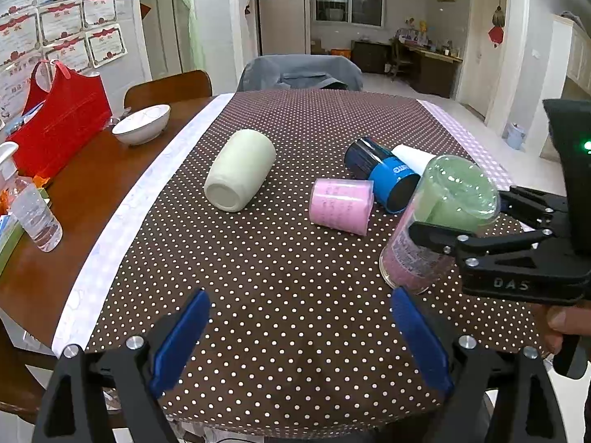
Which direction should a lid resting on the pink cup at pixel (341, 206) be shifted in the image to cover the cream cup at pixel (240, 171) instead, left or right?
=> left
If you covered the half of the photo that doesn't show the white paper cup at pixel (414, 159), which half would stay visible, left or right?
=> right
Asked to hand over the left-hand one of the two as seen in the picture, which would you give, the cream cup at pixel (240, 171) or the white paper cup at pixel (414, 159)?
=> the cream cup
